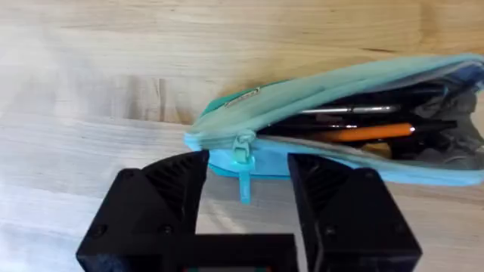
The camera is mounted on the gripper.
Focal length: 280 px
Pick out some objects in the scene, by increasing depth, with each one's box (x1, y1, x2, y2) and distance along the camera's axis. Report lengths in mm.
1. orange pen: [310, 121, 457, 142], 218 mm
2. silver pen: [299, 105, 400, 114], 232 mm

